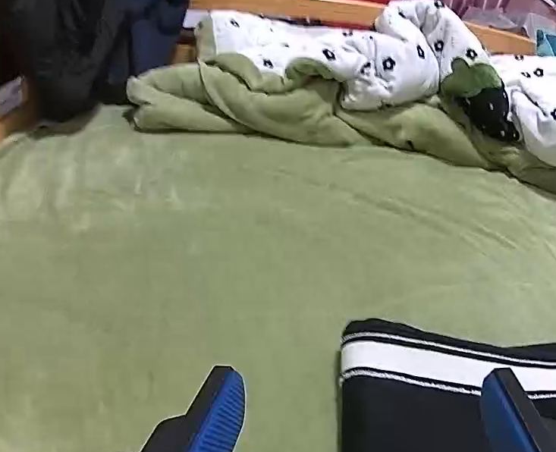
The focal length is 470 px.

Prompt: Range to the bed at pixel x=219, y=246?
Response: The distance from the camera to the bed at pixel x=219, y=246 is 0.575 m.

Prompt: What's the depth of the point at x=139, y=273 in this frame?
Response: The distance between the camera and the point at x=139, y=273 comes out to 0.517 m.

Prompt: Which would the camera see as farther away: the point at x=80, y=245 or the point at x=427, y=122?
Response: Seen from the camera, of the point at x=80, y=245 and the point at x=427, y=122 the further one is the point at x=427, y=122.

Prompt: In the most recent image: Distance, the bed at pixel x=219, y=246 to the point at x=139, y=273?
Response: The actual distance between the bed at pixel x=219, y=246 and the point at x=139, y=273 is close to 0.108 m.

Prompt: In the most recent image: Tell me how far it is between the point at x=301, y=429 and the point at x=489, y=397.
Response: Taking depth into account, the point at x=301, y=429 and the point at x=489, y=397 are 0.286 m apart.

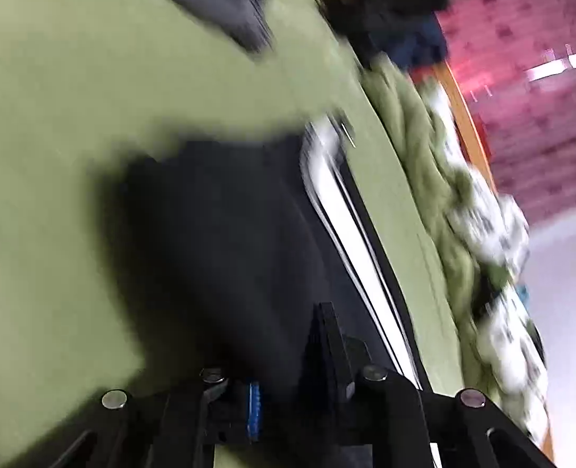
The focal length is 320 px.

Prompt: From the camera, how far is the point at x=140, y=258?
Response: Along the camera's viewing axis, the point at x=140, y=258 is 0.097 m out.

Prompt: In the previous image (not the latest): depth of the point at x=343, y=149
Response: Looking through the camera, the point at x=343, y=149 is about 0.867 m away.

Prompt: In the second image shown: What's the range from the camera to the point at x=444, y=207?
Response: Relative to the camera, the point at x=444, y=207 sits at a depth of 0.777 m.

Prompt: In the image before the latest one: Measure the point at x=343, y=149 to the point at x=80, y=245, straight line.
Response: From the point at x=343, y=149 to the point at x=80, y=245 it is 0.514 m.

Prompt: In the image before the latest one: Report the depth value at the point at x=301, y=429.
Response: The point at x=301, y=429 sits 0.352 m from the camera.

